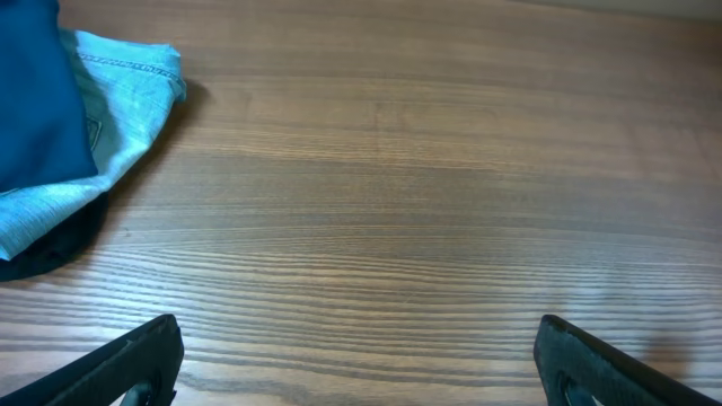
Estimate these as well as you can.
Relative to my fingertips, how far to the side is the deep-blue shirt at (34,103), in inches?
I'd say 11.5 inches left.
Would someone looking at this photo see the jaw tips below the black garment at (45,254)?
Yes.
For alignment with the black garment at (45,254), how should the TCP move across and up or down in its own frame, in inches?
Move the gripper 11.1 inches left and 4.4 inches down.
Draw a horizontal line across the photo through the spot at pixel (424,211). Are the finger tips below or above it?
In the photo, the finger tips are below the spot at pixel (424,211).
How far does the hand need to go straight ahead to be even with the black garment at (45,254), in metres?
Roughly 0.200 metres.
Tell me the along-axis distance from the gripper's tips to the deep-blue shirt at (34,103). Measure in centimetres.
About 25.8 centimetres.
